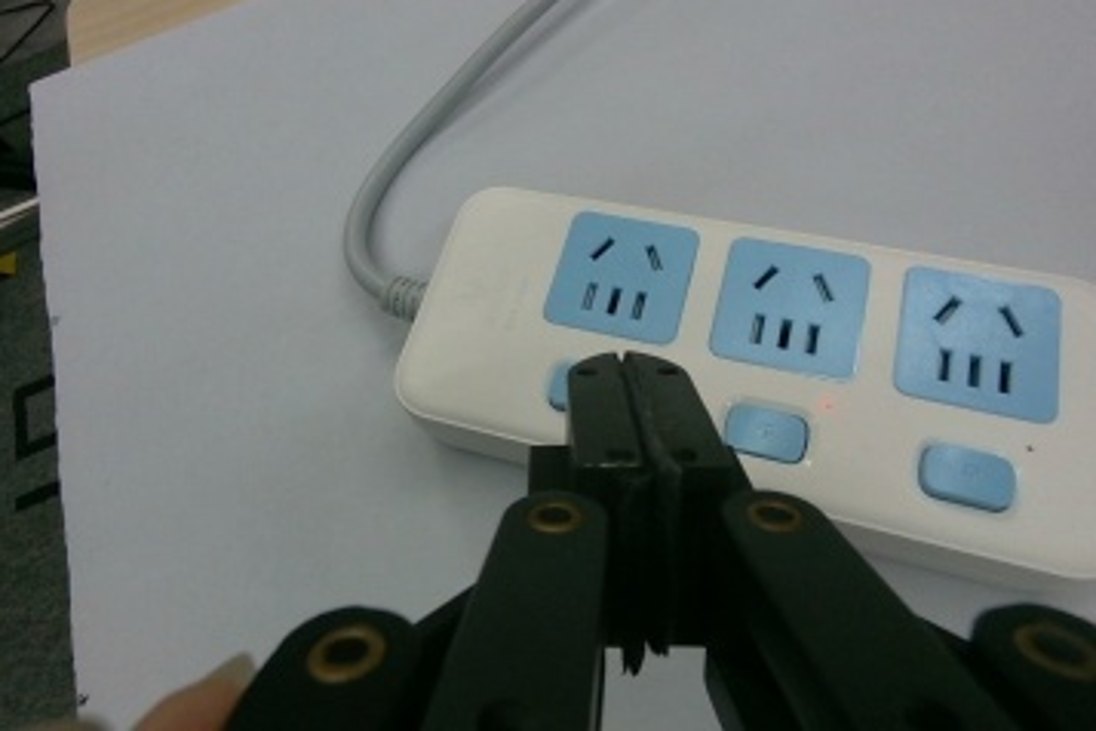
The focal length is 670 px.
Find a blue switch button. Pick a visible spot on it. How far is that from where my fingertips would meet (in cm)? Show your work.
Where the fingertips would meet: pixel (628, 401), depth ≈ 11.2 cm
Blue switch button: pixel (968, 477), depth ≈ 14.0 cm
Ahead = object depth - fingertip depth = 14.0 - 11.2 = 2.8 cm
Right of the fingertips ≈ 7.5 cm
Down from the fingertips ≈ 1.8 cm
Distance = sqrt(ahead^2 + right^2 + down^2) = sqrt(2.8^2 + 7.5^2 + 1.8^2) = 8.2 cm
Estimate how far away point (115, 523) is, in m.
0.196
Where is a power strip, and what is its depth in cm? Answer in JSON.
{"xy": [913, 379], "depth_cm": 15.1}
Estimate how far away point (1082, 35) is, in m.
0.220
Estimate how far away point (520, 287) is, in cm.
17.5
